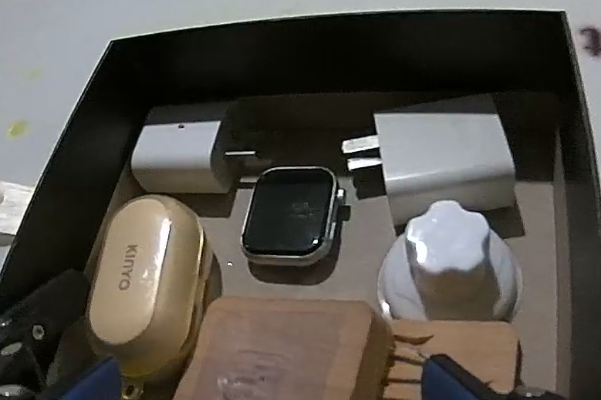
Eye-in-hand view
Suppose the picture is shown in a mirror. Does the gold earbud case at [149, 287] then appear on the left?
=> No
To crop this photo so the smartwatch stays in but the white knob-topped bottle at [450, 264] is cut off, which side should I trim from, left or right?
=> Right
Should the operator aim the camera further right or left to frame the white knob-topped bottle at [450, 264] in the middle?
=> Right
